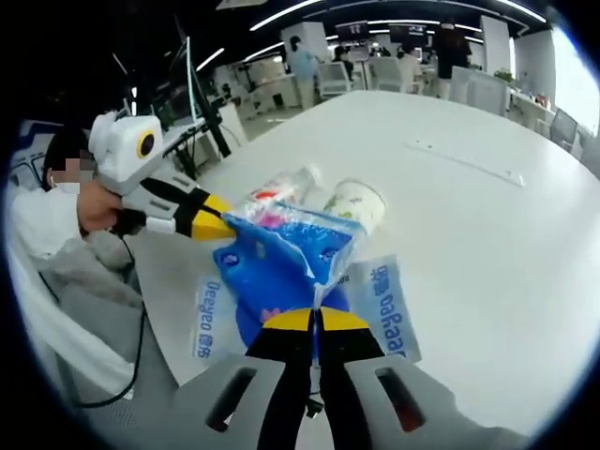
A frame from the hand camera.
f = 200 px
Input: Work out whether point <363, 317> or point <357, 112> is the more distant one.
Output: Point <357, 112> is the farther one.
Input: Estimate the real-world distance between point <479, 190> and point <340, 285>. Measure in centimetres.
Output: approx 29.0 cm
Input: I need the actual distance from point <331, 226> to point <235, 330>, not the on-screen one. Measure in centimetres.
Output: approx 14.3 cm
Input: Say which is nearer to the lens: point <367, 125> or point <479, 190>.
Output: That's point <479, 190>.
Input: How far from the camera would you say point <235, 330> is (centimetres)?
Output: About 16.9 cm.
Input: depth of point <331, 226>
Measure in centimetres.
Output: The camera is 17.4 cm from point <331, 226>.
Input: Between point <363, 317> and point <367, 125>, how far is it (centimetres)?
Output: 50.5 cm
